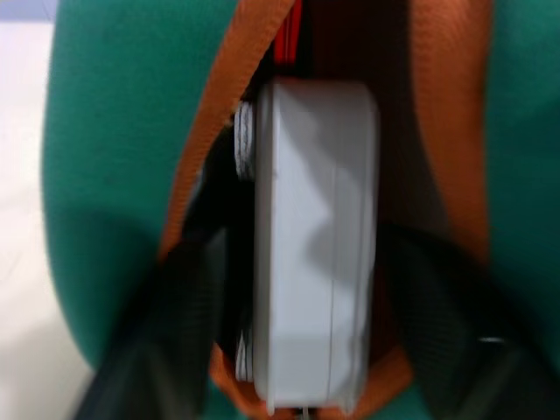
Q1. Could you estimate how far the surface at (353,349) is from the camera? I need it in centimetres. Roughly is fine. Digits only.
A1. 8

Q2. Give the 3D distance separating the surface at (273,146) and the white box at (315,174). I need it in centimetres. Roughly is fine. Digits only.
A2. 1

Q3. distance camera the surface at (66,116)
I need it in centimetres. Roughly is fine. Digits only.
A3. 6

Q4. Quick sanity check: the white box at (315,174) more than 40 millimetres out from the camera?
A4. Yes.

